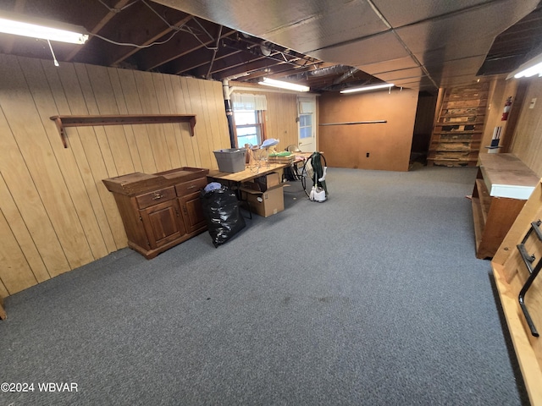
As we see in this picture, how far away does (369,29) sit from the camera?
4.84 ft

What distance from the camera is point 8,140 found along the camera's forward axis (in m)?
2.01

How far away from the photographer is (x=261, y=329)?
1.62 meters

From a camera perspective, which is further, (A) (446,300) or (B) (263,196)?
(B) (263,196)

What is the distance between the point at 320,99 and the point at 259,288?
630cm

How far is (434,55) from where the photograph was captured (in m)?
2.20

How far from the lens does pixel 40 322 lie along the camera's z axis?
181 cm

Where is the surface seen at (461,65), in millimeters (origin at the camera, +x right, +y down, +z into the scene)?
(2342, -1687, 2691)

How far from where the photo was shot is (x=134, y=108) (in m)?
2.77

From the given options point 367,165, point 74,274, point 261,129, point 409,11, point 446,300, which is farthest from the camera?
point 367,165

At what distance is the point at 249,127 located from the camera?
4957mm

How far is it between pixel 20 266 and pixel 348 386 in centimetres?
311

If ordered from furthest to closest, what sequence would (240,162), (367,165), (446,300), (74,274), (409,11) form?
(367,165)
(240,162)
(74,274)
(446,300)
(409,11)

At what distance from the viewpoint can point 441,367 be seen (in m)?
1.30

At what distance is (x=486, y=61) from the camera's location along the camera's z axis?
360 cm

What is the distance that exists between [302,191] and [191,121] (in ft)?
8.43

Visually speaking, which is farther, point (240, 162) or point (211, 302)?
point (240, 162)

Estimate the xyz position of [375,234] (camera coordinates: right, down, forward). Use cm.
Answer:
(134, 41, 282)

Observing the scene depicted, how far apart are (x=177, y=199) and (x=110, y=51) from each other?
5.78 ft

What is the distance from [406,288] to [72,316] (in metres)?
2.87

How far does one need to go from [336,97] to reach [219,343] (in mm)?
6677

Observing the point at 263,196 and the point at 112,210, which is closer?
the point at 112,210

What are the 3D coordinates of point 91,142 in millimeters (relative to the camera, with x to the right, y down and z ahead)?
(-2038, -689, 2498)
